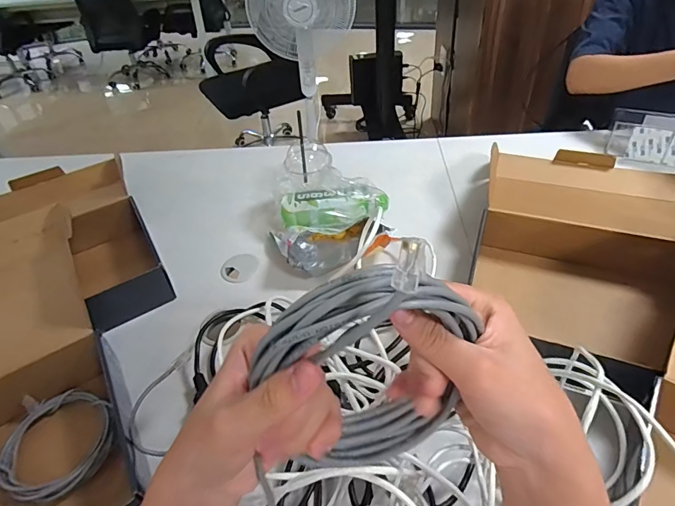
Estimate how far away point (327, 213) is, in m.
0.743
